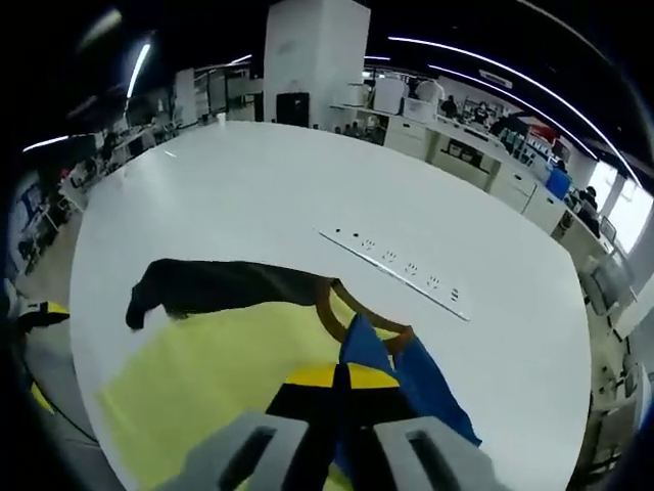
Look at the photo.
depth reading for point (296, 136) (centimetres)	77.8
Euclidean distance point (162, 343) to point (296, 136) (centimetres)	85.7
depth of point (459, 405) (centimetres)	18.4
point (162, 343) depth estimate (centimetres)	20.6
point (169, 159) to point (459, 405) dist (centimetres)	122.2
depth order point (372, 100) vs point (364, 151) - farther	point (372, 100)
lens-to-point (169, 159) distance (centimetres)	67.7
